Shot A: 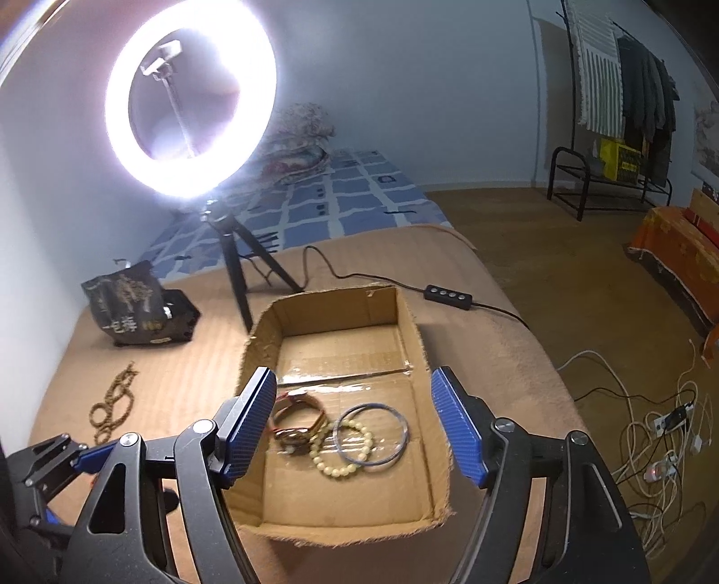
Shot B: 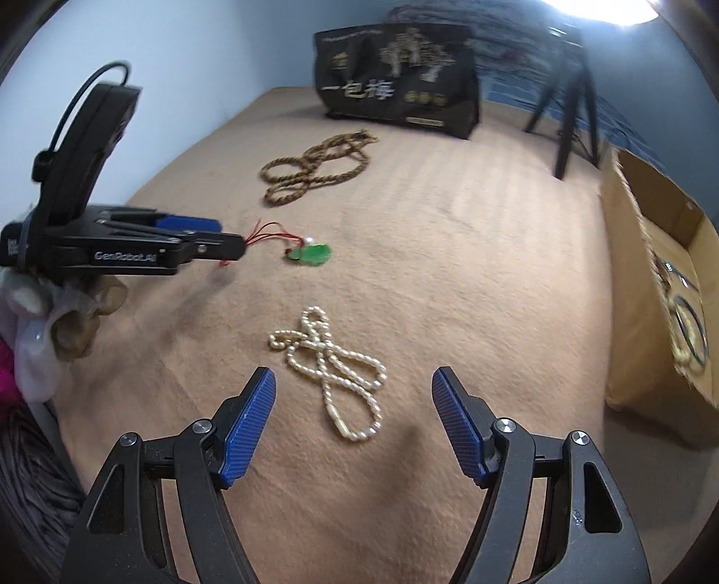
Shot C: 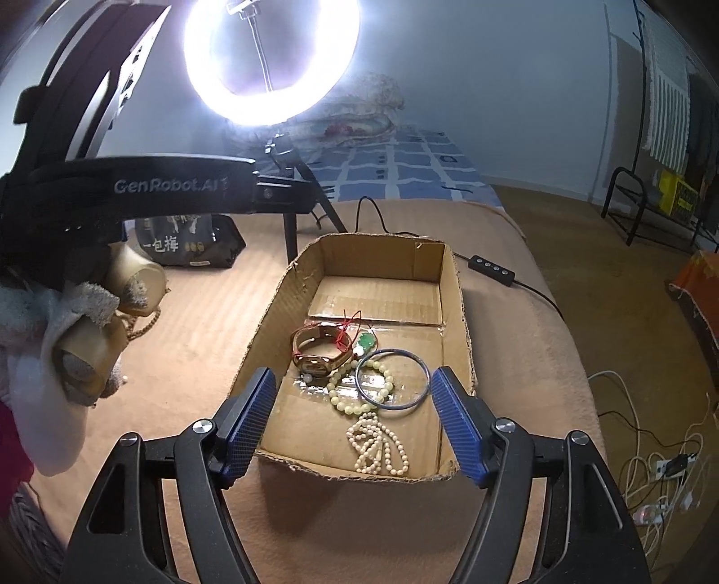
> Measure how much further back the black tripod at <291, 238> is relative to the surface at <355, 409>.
15.6 centimeters
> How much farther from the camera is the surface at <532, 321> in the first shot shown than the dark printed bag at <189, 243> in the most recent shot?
31.8 centimeters
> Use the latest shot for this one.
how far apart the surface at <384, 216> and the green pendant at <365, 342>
29.6 centimeters
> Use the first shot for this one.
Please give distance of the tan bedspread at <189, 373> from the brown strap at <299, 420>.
19.5 centimeters
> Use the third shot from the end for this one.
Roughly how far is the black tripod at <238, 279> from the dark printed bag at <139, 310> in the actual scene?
20.0 centimeters
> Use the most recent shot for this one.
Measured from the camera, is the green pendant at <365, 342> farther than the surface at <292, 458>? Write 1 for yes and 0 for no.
1
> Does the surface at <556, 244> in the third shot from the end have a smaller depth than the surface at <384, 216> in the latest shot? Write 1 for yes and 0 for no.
0
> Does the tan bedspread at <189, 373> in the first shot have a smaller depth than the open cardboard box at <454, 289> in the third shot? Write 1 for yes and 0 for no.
0
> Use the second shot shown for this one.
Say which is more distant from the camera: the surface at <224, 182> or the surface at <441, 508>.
The surface at <224, 182>
